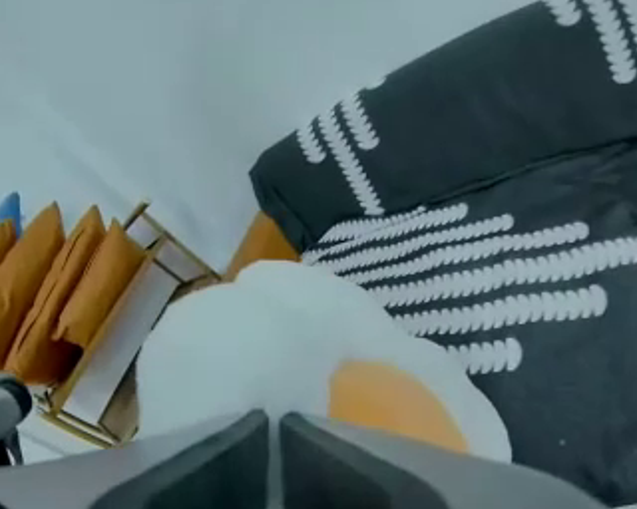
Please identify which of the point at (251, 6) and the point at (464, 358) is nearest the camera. The point at (464, 358)
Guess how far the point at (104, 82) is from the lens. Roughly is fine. 701 mm
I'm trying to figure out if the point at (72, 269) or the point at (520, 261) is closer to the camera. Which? The point at (520, 261)
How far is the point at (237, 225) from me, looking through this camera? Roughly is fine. 1066 mm
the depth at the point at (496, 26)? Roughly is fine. 453 mm
